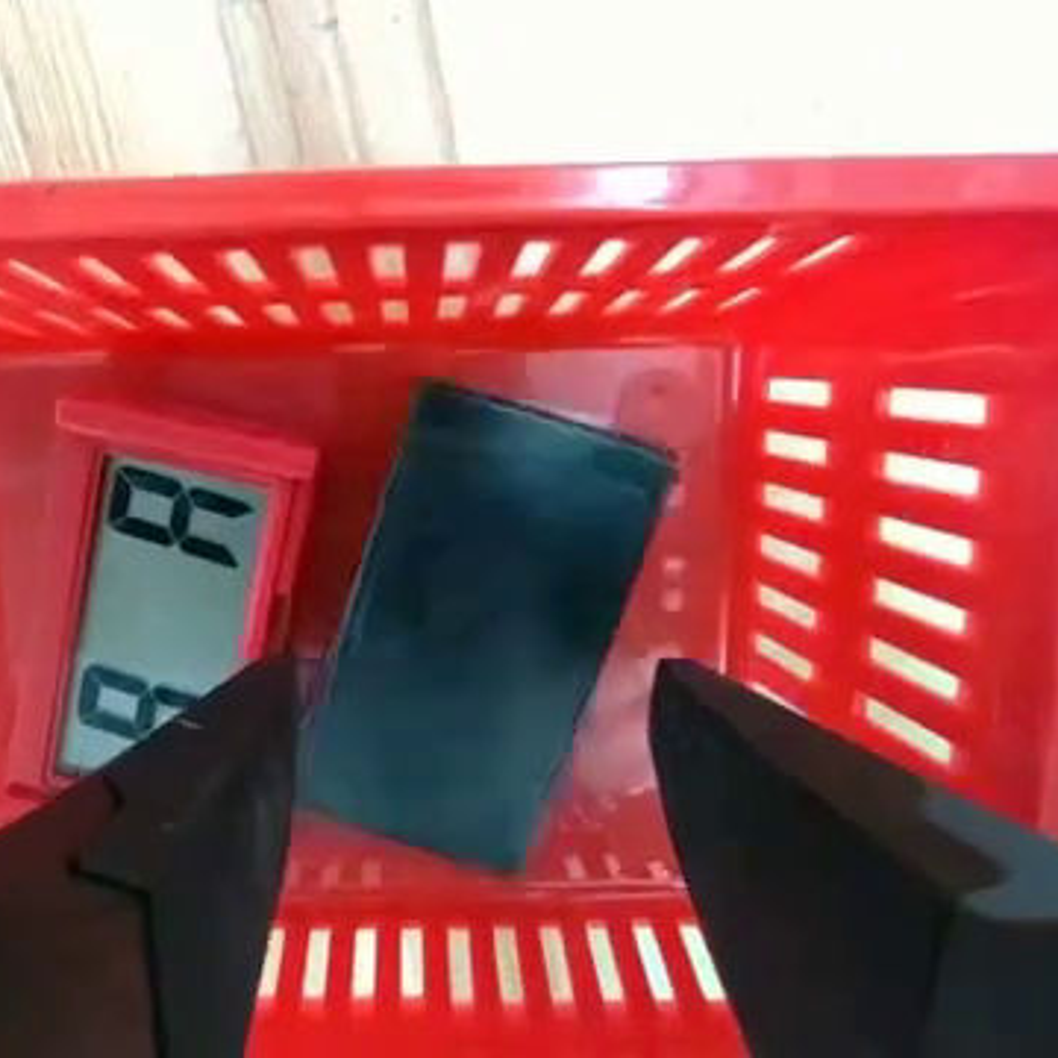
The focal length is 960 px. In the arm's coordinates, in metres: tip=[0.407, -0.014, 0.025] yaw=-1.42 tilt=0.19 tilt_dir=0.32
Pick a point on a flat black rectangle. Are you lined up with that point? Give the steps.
Flat black rectangle: pixel (480, 621)
Going straight down, the gripper lands at: (473, 656)
Gap right in the picture ≈ 0.001 m
Gap up in the picture ≈ 0.004 m
Picture right, in the arm's axes = (cos(yaw), sin(yaw)) = (cos(-1.42), sin(-1.42)) = (0.150, -0.989)
Picture up, in the arm's axes = (-sin(yaw), cos(yaw)) = (0.989, 0.150)
Move = gap right × picture right + gap up × picture up = 0.001 × (0.150, -0.989) + 0.004 × (0.989, 0.150) = (0.004, 0.000) m
New position = tip + move = (0.407, -0.014) + (0.004, 0.000) = (0.411, -0.014) m
Distance to move = √(0.004² + 0.000²) = 0.004 m
Lined up (within 0.02 m)? 0.004 < 0.02, so yes
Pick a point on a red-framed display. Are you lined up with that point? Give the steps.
Red-framed display: pixel (157, 601)
Going straight down, the gripper lands at: (473, 656)
Gap right in the picture ≈ -0.043 m
Gap up in the picture ≈ 0.005 m
Picture right, in the arm's axes = (cos(yaw), sin(yaw)) = (cos(-1.42), sin(-1.42)) = (0.150, -0.989)
Picture up, in the arm's axes = (-sin(yaw), cos(yaw)) = (0.989, 0.150)
Move = gap right × picture right + gap up × picture up = -0.043 × (0.150, -0.989) + 0.005 × (0.989, 0.150) = (-0.002, 0.043) m
New position = tip + move = (0.407, -0.014) + (-0.002, 0.043) = (0.405, 0.029) m
Distance to move = √((-0.002)² + 0.043²) = 0.043 m
Lined up (within 0.02 m)? 0.043 ≥ 0.02, so no
